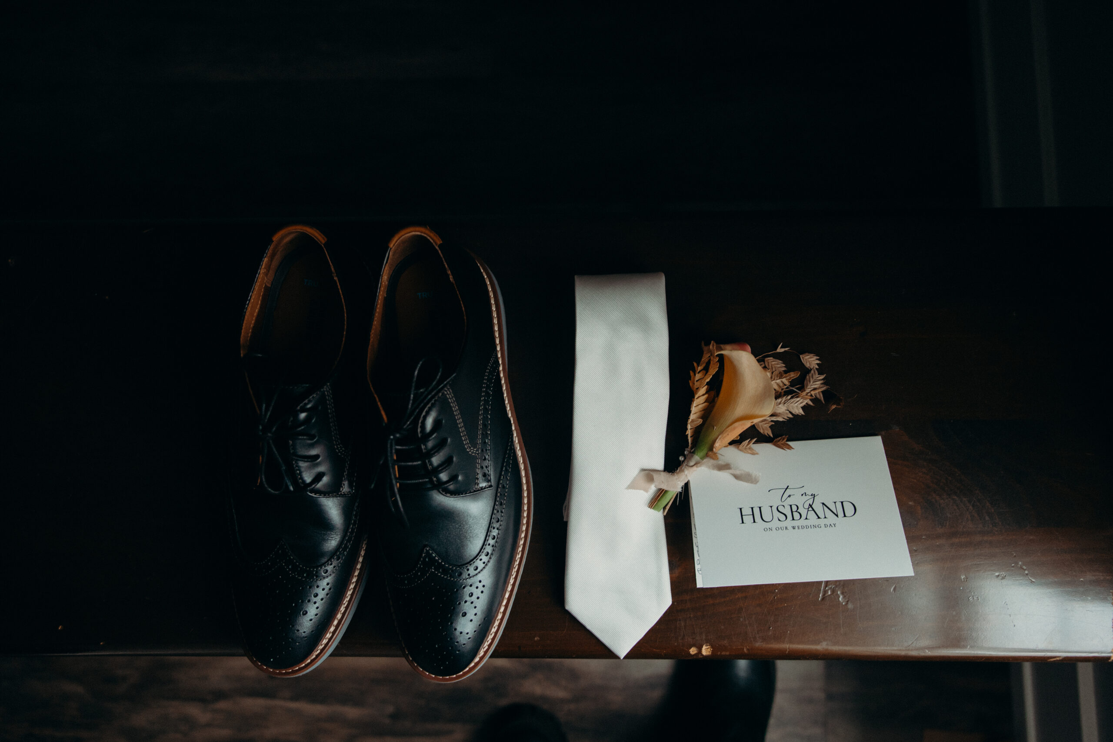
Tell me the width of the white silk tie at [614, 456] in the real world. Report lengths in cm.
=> 5.9 cm
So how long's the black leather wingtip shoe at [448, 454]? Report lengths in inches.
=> 11.1 in
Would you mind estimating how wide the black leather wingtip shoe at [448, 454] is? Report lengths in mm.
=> 89 mm
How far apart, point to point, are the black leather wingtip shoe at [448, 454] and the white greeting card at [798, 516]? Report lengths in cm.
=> 23.9 cm
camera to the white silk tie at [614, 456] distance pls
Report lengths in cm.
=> 41.9 cm
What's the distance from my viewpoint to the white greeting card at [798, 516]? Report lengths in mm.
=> 420 mm
